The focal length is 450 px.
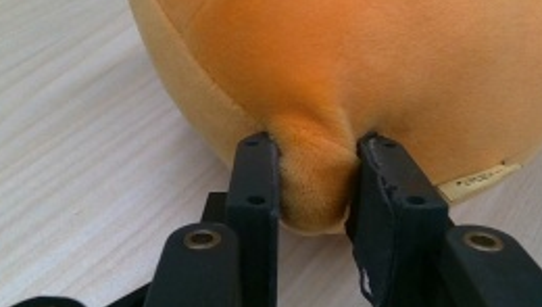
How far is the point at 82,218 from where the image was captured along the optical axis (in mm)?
157

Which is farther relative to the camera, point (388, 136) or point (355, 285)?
point (355, 285)

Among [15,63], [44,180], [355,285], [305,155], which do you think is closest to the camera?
[305,155]

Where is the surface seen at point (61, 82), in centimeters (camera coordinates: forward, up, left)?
(19.4, 3.0, 9.0)

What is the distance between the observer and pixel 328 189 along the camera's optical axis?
0.093 meters

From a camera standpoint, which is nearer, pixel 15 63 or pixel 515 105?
pixel 515 105

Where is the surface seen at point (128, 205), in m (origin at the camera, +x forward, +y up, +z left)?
(0.160, -0.018, 0.050)

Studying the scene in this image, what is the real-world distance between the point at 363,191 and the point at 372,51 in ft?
0.107

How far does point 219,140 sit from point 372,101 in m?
0.043

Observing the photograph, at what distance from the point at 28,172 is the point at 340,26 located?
130mm

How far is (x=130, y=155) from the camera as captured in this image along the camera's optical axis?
17.3 centimetres

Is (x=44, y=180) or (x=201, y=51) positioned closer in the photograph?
(x=201, y=51)

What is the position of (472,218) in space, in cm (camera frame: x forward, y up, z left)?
(16.0, -2.3, -7.2)

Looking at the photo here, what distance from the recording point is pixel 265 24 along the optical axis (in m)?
0.102

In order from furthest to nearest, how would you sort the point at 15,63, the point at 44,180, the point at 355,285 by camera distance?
the point at 15,63
the point at 44,180
the point at 355,285

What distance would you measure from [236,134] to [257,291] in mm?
38

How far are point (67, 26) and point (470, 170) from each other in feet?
0.630

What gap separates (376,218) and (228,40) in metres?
0.055

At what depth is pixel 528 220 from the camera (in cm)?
15.9

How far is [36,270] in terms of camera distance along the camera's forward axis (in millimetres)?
146

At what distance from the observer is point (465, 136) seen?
103 millimetres

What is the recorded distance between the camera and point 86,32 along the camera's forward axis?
21.4 cm

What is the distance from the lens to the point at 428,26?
0.101m
